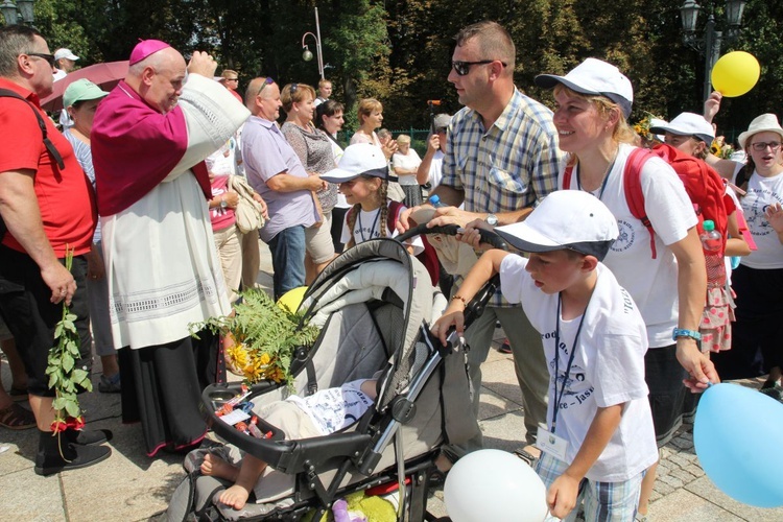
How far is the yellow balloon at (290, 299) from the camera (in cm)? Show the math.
Edges: (304, 285), (291, 313)
Physical size ≈ 18.7 cm
Apparent size = √((304 − 291)² + (313 − 285)²) = 31 px
Focal length ≈ 630 px
Distance from the camera = focal length × physical size ÷ apparent size = 630 × 18.7 ÷ 31 = 380.0 cm
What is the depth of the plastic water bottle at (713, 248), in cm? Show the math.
Edges: (708, 219), (720, 286)
Physical size ≈ 34.6 cm
Apparent size = √((720 − 708)² + (286 − 219)²) = 68 px
Distance from the camera = focal length × physical size ÷ apparent size = 630 × 34.6 ÷ 68 = 320.6 cm
